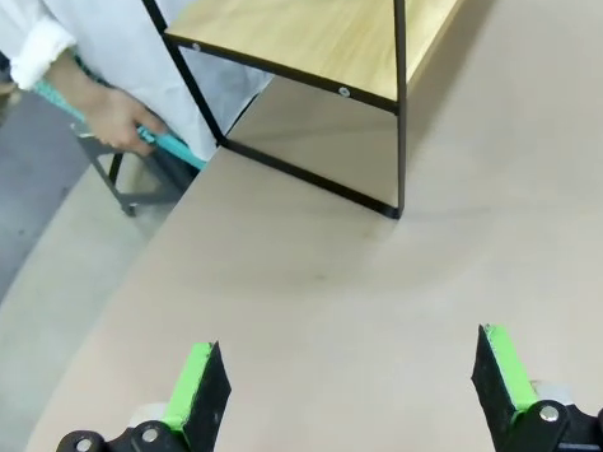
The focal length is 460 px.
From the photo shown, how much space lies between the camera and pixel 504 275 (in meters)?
0.368

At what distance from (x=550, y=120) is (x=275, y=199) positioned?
0.966 ft

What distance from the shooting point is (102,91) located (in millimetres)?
585

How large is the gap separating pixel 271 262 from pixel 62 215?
149.5 centimetres

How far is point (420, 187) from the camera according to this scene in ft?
1.372

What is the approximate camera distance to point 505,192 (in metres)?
0.400

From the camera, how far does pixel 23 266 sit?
1564 millimetres

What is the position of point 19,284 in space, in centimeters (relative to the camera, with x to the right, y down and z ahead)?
(-108.2, 23.3, 153.8)

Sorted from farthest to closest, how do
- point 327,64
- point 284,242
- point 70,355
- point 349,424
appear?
point 70,355
point 284,242
point 349,424
point 327,64

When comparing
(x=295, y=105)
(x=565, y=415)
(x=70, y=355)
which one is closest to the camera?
(x=565, y=415)

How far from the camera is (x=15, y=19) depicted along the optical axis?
437 mm

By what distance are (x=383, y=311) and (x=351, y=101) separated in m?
0.227

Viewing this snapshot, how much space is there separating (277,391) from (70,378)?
0.690ft

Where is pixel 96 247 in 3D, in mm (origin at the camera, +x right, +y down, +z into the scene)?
(-726, 81, 1525)

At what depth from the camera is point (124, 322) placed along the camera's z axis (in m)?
0.416

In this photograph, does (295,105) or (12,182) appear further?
(12,182)

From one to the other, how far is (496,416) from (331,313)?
281 millimetres

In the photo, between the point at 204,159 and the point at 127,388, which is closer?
the point at 127,388

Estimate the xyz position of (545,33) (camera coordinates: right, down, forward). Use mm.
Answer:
(295, -231, 472)

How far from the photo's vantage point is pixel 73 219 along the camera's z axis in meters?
1.592

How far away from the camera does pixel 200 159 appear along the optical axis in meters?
0.717

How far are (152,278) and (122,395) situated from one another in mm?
116

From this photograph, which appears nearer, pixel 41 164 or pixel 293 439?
pixel 293 439
